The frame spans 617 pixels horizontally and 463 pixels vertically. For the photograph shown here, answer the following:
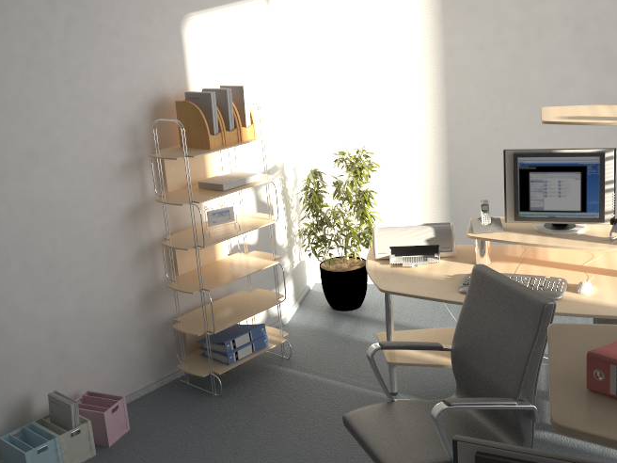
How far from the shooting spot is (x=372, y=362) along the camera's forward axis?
3.34 m

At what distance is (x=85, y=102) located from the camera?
426 centimetres

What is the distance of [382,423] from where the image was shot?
10.6 ft

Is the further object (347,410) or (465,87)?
(465,87)

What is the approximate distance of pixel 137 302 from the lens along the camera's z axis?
15.4 feet

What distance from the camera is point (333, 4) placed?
18.8ft

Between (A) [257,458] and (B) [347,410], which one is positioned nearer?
(A) [257,458]

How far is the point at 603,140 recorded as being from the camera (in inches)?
219

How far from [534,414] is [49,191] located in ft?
8.42

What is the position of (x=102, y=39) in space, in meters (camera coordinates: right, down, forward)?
(-1.08, -1.00, 4.29)

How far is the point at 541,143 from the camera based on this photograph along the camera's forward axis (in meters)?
5.67

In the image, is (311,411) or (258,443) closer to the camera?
(258,443)

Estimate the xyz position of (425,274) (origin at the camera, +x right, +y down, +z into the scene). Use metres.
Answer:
(0.59, 0.21, 4.23)

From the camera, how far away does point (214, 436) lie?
4.29 m

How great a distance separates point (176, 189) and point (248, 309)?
2.70ft

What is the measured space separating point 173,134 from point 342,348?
5.51ft

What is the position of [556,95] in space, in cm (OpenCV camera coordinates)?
(163, -90, 555)

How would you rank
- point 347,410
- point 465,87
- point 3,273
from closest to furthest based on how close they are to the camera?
point 3,273
point 347,410
point 465,87

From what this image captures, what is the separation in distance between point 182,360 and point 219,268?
1.89 ft

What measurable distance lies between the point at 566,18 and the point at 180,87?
8.35 ft

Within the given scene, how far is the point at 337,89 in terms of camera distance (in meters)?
5.91

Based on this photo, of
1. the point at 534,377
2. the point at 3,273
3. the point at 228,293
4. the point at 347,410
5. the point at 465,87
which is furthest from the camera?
the point at 465,87

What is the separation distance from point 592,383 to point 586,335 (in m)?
0.24
